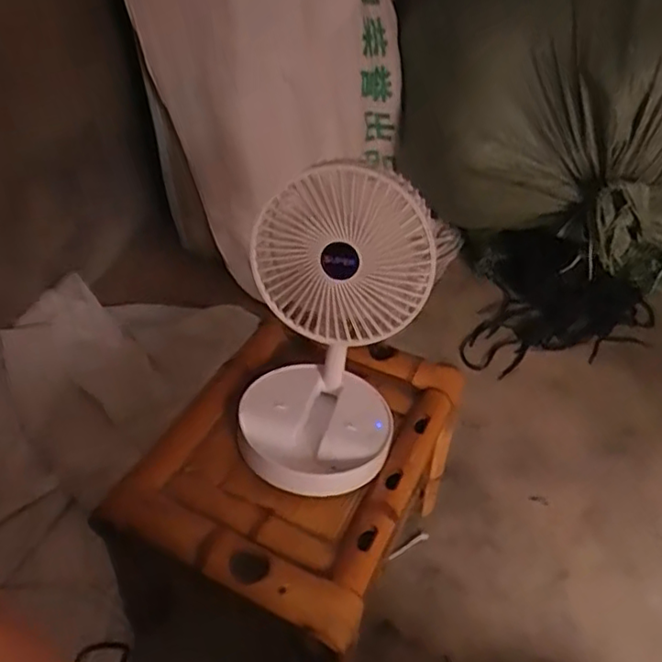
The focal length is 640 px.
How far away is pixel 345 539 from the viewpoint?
0.606m

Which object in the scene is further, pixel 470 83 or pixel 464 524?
pixel 470 83

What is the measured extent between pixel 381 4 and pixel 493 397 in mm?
702

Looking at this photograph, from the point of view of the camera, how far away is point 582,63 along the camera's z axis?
97.9 centimetres

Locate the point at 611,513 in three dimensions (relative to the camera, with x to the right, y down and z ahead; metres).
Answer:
(0.410, 0.267, 0.944)

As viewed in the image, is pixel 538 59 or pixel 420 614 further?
pixel 538 59

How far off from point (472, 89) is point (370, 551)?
2.621 feet

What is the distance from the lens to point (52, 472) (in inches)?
35.63

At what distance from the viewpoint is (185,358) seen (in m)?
1.194

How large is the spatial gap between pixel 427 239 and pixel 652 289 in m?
1.027

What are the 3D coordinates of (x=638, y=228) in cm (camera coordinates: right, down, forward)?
(50.0, -16.6, 104.8)

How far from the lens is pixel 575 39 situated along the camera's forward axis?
0.988 m

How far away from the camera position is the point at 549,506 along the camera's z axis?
95.1 cm

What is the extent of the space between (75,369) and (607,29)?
96.1 cm

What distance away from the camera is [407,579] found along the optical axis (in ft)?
2.770

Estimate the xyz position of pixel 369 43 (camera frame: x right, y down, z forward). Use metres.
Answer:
(0.067, -0.496, 1.111)

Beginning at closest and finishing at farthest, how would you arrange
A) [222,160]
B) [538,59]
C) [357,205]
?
[357,205] → [538,59] → [222,160]

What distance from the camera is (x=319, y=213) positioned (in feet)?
1.819

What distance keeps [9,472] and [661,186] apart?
1.064 m

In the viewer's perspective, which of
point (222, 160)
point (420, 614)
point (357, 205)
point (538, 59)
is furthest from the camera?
point (222, 160)

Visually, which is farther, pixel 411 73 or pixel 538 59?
pixel 411 73

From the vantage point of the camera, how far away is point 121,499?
2.023ft

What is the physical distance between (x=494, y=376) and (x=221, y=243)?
57.2 cm
